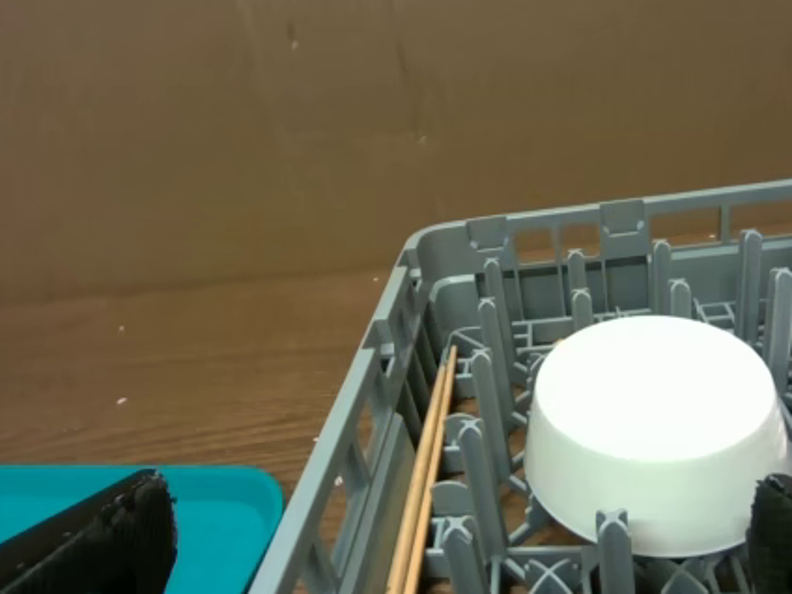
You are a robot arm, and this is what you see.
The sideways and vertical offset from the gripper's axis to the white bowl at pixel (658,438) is 2.9 inches to the right and 3.0 inches down.
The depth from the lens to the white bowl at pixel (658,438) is 8.9 inches.
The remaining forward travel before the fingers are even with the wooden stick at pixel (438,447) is 8.2 inches.
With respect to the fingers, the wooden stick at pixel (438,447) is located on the left.
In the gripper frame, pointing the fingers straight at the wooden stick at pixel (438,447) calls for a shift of 0.5 inches to the left and 6.3 inches down.
